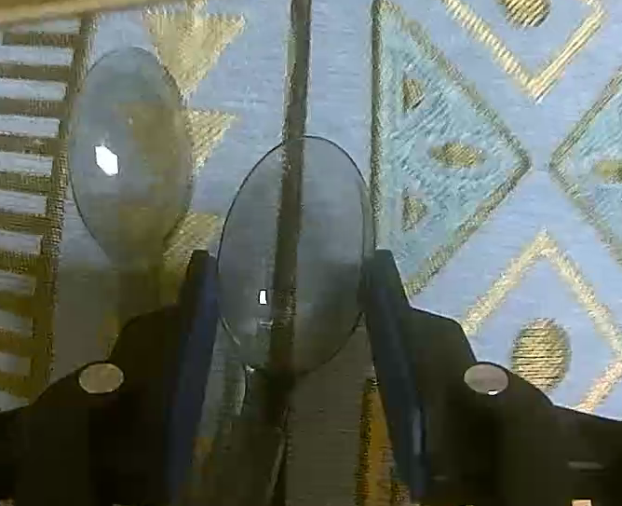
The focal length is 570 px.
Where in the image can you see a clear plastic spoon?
(298, 218)

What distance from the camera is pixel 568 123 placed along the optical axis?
0.145 meters

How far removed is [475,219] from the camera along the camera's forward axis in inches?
5.58

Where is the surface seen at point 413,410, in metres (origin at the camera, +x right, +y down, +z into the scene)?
(0.015, 0.023, 0.081)

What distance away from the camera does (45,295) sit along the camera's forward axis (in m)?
0.136

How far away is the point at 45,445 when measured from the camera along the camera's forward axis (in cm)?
6.8

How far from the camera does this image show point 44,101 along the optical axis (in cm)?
14.1

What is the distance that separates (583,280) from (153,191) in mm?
114

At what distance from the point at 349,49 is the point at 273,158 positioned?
36mm

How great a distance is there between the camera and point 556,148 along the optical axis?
0.144 meters

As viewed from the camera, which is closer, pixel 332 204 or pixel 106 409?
pixel 106 409

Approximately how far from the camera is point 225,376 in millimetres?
135

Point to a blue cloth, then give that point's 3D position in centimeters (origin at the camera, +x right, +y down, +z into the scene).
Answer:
(577, 106), at (7.6, -3.8, 14.6)

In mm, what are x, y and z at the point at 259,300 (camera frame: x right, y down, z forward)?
(-12, 11, 136)

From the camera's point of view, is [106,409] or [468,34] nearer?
[106,409]

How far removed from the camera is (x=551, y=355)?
0.456 ft

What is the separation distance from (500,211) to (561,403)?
5.4 centimetres

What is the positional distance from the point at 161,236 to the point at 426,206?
2.61 inches
